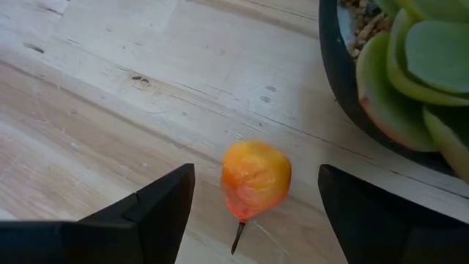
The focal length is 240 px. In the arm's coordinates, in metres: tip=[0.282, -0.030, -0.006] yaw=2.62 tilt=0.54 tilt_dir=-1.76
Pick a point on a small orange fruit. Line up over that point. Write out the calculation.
Small orange fruit: pixel (255, 180)
Spot straight below the gripper: (258, 173)
Error right in the picture ≈ 0.001 m
Error up in the picture ≈ -0.002 m
Picture right, in the arm's axes = (cos(yaw), sin(yaw)) = (cos(2.62), sin(2.62)) = (-0.867, 0.498)
Picture up, in the arm's axes = (-sin(yaw), cos(yaw)) = (-0.498, -0.867)
Move = error right · picture right + error up · picture up = 0.001 · (-0.867, 0.498) + (-0.002) · (-0.498, -0.867) = (0.000, 0.002) m
Target = tip + move = (0.282, -0.030) + (0.000, 0.002) = (0.282, -0.028) m
Length of the move = √(0.000² + 0.002²) = 0.002 m
Already lined up (within 0.02 m)? 0.002 < 0.02, so yes
